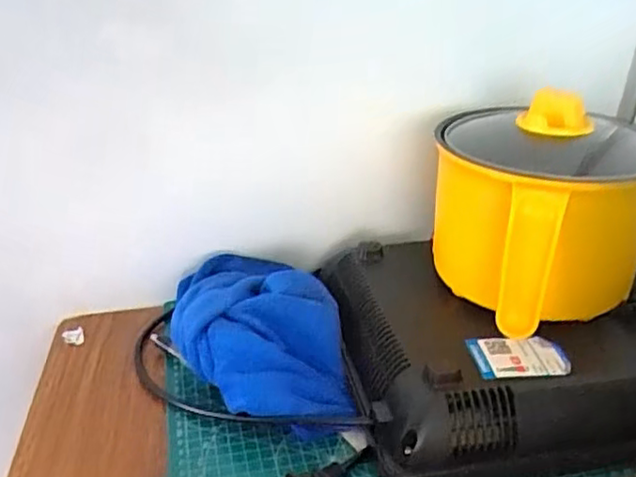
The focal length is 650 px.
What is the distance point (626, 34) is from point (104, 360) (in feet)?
1.783

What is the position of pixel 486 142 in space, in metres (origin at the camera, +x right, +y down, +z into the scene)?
(0.141, -0.081, 0.554)

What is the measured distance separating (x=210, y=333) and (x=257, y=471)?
109 mm

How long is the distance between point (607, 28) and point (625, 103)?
4.31 inches

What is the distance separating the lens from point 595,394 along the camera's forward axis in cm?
45.1

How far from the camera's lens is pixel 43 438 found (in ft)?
1.641

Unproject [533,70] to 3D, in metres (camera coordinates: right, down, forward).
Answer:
(0.183, -0.143, 0.562)

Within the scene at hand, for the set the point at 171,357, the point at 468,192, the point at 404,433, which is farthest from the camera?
the point at 171,357

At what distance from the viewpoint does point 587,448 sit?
0.446 m

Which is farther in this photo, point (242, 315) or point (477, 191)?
point (242, 315)

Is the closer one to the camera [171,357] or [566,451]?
[566,451]

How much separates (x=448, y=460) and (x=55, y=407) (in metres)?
0.318

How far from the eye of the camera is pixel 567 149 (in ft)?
1.804

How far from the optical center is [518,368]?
455 mm

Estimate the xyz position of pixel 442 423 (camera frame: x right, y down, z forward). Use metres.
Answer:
(0.081, 0.122, 0.432)

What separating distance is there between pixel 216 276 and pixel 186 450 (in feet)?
0.512

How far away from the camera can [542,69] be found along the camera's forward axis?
0.566m

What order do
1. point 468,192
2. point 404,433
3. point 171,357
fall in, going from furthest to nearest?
1. point 171,357
2. point 468,192
3. point 404,433

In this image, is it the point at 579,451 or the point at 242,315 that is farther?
the point at 242,315

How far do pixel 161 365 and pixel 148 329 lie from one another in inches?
2.28

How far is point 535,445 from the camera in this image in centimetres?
44.5

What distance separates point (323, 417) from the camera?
468mm

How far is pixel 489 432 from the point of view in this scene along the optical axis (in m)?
0.440
